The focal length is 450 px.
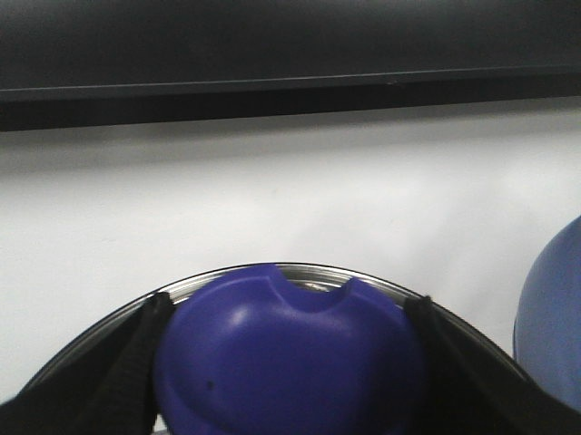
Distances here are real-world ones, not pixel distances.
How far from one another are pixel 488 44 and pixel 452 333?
26.3 cm

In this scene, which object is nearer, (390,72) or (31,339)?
(390,72)

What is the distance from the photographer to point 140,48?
0.25 meters

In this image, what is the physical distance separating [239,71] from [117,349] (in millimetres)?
207

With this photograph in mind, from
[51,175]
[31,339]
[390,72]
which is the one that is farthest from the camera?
[31,339]

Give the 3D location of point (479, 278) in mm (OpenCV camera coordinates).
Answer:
(184, 77, 439)

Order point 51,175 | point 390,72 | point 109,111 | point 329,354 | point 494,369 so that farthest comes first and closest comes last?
point 51,175 > point 390,72 > point 109,111 > point 329,354 > point 494,369

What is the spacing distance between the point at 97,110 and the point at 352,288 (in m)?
0.19

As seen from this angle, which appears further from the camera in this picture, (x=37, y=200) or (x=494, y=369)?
(x=37, y=200)

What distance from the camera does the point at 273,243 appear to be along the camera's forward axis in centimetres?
37.6

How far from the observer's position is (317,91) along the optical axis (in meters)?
0.27

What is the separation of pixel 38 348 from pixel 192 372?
0.34 metres

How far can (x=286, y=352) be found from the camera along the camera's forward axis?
9.7 cm

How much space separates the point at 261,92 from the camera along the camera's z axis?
258 mm

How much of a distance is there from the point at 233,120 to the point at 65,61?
0.394 ft

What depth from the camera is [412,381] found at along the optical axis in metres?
0.09

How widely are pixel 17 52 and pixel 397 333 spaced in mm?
245

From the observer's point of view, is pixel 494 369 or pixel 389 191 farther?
pixel 389 191

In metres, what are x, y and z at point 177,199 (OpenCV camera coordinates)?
(-0.087, 0.000, 0.343)

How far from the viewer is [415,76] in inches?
10.85

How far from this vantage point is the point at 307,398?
0.302 feet

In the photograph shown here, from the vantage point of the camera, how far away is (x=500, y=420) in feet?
0.21

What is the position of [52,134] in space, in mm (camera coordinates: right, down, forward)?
(-163, -44, 309)
